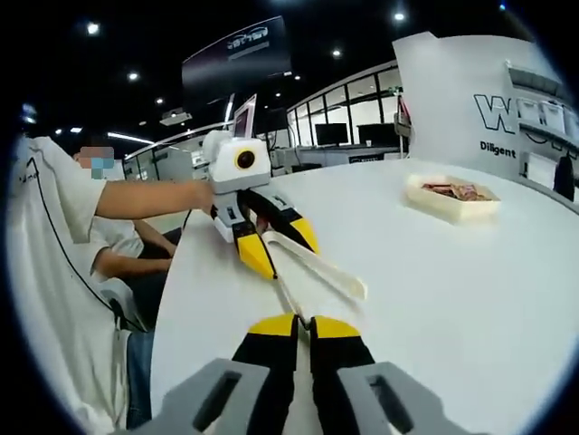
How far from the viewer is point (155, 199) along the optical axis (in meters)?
0.264

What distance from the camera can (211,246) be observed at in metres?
0.242

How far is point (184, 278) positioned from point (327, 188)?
36.5 centimetres

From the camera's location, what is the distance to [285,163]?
3.929 metres

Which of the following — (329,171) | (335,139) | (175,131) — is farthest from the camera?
(175,131)

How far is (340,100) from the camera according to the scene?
3.578 m

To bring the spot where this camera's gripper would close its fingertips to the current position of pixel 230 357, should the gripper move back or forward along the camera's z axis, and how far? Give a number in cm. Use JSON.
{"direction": "back", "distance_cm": 3.1}

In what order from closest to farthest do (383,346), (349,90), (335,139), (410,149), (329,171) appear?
(383,346) < (329,171) < (410,149) < (335,139) < (349,90)

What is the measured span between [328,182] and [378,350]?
1.485 ft

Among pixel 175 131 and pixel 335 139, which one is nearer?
pixel 335 139

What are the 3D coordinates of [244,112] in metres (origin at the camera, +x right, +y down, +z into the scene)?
(-0.256, -0.536, 0.735)

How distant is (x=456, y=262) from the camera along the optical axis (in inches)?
5.59

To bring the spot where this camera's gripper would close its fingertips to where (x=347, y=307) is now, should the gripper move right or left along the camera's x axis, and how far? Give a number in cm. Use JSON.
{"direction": "right", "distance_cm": 2.3}

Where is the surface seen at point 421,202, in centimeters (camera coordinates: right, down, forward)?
(19.6, -4.3, 26.2)

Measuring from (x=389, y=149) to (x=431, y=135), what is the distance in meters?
0.655

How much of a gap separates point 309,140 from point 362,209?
16.930 feet

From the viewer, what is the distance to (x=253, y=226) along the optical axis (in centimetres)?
18.4

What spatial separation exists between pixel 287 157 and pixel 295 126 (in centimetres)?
192.9

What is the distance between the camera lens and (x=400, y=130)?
76.78 inches

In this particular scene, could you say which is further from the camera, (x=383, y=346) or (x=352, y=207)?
(x=352, y=207)

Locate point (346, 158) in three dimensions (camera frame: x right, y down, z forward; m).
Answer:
(0.537, -0.814, 2.043)

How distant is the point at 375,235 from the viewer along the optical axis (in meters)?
0.216

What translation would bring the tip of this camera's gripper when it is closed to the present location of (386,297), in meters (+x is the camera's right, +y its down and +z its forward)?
(0.055, -0.003, 0.001)

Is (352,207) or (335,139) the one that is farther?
(335,139)

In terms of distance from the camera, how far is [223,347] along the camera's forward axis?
0.104 metres

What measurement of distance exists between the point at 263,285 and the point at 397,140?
117.59 inches

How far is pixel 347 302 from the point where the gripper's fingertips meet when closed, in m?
0.025
